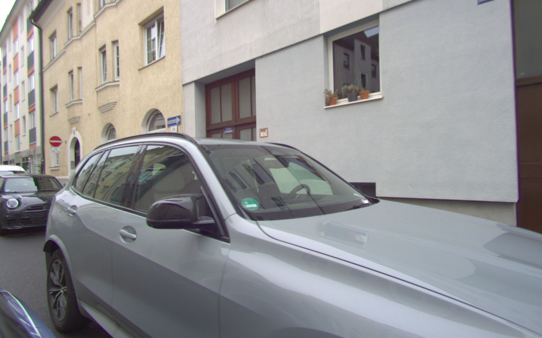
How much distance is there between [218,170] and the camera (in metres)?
2.73

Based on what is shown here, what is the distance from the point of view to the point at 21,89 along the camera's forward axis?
79.4 ft

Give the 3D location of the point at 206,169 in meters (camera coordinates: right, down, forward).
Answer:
(-0.59, 0.00, 2.61)

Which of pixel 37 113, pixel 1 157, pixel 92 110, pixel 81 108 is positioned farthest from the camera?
pixel 1 157

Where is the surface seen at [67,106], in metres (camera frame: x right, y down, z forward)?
(-10.78, -3.22, 15.54)

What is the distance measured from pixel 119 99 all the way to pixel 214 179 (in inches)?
445

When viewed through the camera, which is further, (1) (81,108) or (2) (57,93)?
(2) (57,93)

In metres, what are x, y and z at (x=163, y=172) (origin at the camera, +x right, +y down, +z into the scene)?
(-0.92, 0.03, 2.50)

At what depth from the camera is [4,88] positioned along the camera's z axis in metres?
29.8

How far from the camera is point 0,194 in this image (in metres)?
7.47

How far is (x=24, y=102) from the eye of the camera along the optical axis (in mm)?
23463

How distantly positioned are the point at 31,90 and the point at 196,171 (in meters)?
26.8

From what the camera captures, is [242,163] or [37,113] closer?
[242,163]

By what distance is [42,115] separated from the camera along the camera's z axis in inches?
774

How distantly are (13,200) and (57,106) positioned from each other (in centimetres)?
1441

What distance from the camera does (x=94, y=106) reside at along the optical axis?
13.8 metres

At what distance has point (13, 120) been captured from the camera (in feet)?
87.1

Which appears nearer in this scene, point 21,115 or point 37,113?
point 37,113

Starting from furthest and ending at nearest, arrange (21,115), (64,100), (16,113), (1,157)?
(1,157) > (16,113) > (21,115) > (64,100)

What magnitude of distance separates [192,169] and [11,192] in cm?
802

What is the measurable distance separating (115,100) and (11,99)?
24.1 meters

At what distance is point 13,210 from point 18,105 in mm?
24858

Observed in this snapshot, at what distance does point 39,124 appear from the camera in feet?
66.8
